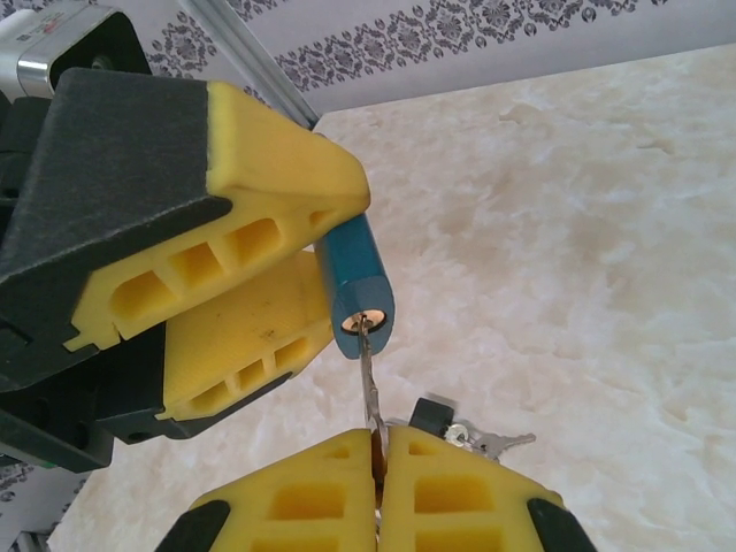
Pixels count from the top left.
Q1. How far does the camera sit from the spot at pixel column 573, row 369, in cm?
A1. 31 cm

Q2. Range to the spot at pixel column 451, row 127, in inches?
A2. 21 in

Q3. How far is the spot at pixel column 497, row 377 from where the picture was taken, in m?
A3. 0.34 m

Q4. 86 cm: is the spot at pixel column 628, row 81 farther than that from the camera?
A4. no

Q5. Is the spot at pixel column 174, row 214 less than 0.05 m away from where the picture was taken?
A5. no

